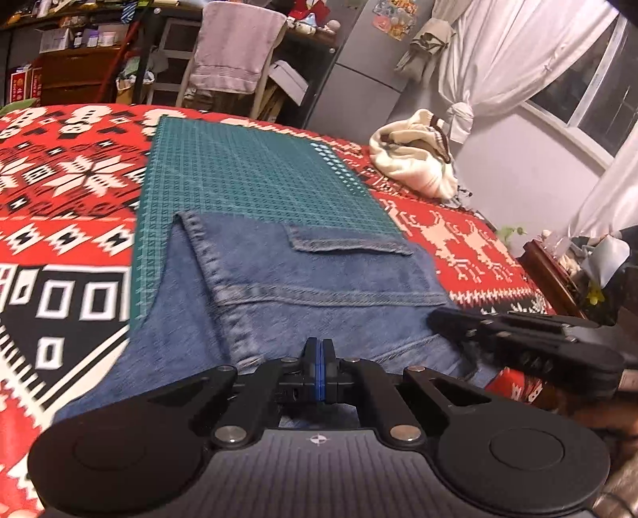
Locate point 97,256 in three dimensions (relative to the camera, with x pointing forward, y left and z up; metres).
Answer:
(0.166, 0.157, 0.014)

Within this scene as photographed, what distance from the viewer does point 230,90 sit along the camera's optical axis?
0.916 meters

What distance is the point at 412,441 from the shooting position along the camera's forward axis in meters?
0.055

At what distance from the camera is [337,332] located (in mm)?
169

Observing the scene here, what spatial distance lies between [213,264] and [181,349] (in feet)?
0.181

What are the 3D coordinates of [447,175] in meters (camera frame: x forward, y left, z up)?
(0.518, -0.252, 0.199)

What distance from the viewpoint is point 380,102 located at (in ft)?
4.995

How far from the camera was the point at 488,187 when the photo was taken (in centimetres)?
121.9

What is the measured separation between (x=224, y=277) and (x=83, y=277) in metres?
0.103

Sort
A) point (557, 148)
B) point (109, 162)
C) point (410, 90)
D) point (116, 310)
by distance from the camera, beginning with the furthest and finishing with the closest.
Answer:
point (410, 90) → point (557, 148) → point (109, 162) → point (116, 310)

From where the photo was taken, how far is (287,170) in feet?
1.184

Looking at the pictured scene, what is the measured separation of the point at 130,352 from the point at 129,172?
21.2cm

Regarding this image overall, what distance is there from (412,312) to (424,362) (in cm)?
4.1

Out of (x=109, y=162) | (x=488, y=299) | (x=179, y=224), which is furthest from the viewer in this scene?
(x=488, y=299)

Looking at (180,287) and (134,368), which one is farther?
(180,287)

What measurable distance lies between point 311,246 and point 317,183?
0.598ft

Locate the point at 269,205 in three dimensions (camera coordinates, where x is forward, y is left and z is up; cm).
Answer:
(28.8, 4.9, 7.2)

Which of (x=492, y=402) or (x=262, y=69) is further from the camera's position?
(x=262, y=69)

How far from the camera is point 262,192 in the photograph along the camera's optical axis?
302 millimetres

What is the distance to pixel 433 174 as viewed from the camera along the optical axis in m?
0.467

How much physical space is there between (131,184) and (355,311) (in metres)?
0.234

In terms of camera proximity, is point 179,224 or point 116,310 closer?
point 116,310

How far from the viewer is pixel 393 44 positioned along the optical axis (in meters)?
1.228
